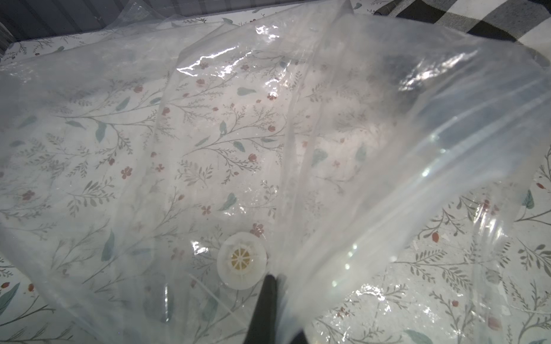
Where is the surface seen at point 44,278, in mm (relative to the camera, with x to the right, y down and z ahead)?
(-259, 112, 220)

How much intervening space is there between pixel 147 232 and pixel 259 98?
23.4 centimetres

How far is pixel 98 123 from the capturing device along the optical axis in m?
0.309

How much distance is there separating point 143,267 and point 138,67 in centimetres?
32.6

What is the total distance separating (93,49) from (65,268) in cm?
38.0

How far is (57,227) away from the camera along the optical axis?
9.59 inches

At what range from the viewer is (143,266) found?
0.224m

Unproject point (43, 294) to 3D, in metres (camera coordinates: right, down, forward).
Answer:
(-0.253, 0.125, 0.214)

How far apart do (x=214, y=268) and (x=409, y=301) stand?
20.6 cm

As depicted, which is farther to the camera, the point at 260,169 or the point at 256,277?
the point at 260,169

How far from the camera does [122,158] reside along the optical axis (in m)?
0.282

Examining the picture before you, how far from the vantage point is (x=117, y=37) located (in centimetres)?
39.5

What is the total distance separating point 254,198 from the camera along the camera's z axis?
254mm

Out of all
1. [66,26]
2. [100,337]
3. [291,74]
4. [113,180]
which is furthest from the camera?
[66,26]

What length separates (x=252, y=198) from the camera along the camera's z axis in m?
0.254

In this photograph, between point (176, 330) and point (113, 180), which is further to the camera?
point (113, 180)

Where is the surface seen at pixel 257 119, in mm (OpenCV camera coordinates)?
(-28, -74, 302)

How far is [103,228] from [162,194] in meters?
0.075

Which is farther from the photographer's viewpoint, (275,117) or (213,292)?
(275,117)

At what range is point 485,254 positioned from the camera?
0.221 metres

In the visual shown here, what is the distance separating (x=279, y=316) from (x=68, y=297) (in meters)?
0.278

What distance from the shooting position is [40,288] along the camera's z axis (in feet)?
0.709

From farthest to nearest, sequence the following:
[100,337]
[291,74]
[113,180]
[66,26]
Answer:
[66,26] → [291,74] → [113,180] → [100,337]
